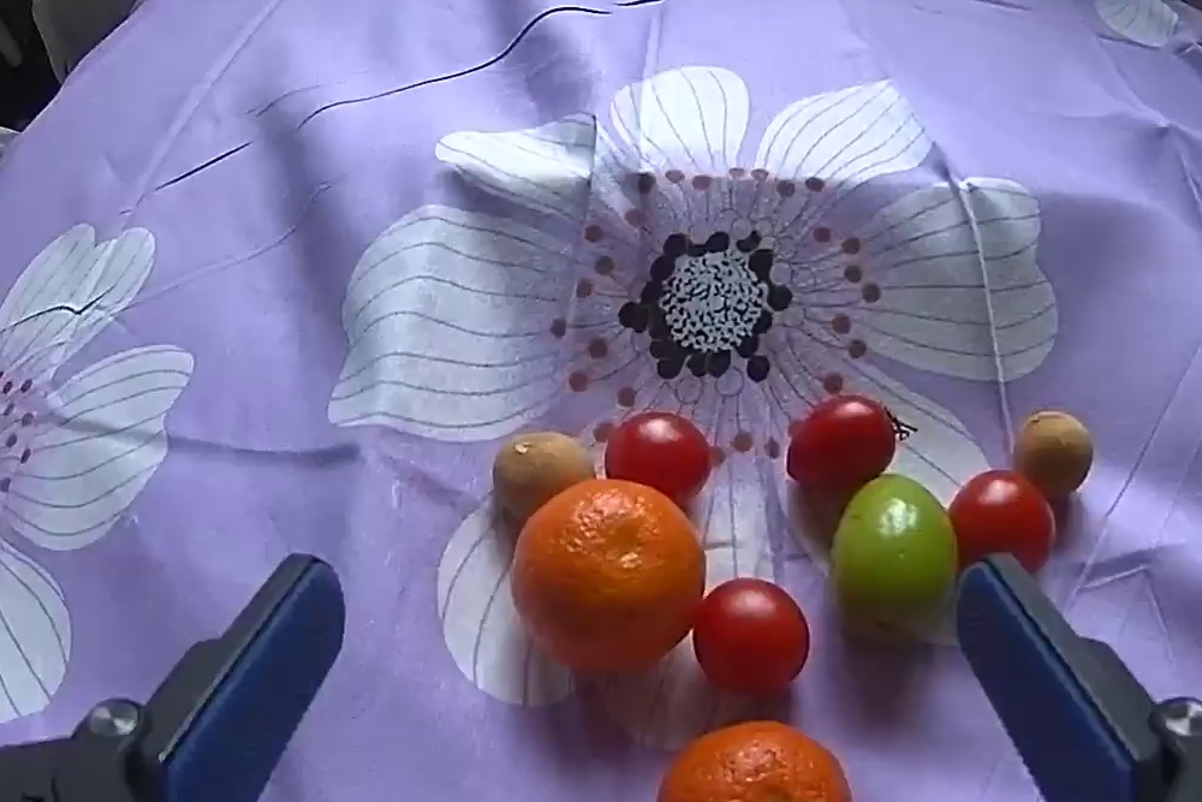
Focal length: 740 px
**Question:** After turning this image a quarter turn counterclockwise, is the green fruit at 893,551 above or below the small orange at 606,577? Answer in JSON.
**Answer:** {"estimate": "above"}

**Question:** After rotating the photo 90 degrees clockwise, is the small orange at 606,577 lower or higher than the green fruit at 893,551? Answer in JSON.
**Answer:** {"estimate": "higher"}

